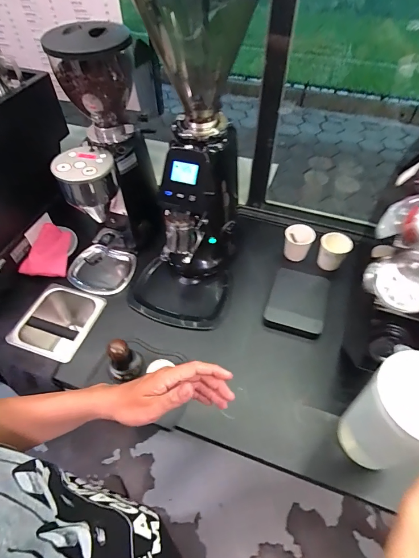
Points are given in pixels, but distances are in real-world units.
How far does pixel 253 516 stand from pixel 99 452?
680mm

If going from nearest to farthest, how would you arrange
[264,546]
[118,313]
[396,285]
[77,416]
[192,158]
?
[77,416] < [396,285] < [192,158] < [118,313] < [264,546]

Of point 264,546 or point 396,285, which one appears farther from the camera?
point 264,546

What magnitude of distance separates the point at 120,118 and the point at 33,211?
0.345 metres

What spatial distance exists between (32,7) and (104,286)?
25.13 inches

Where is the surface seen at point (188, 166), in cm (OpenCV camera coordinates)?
(-4.0, -21.9, 65.1)

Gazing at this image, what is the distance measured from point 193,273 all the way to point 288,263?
26.0cm

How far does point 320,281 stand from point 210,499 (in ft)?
3.458

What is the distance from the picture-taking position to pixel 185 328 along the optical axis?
0.769 metres

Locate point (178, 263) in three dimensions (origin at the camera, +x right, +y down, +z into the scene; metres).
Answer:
(-0.079, -0.038, 0.852)

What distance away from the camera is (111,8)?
719mm

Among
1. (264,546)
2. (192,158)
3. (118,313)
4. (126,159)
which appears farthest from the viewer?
(264,546)

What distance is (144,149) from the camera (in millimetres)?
770

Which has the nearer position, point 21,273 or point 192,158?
point 192,158

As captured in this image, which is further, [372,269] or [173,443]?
[173,443]

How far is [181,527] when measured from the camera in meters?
1.272

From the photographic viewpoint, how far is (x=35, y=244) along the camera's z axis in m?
0.851

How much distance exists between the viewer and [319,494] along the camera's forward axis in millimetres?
1320

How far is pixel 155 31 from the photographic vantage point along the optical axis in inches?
24.08

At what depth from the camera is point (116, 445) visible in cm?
145.2

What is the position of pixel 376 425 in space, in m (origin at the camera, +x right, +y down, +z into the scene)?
(0.261, 0.231, 0.527)

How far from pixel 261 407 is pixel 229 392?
25.5cm

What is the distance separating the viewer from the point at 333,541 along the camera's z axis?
1222 mm
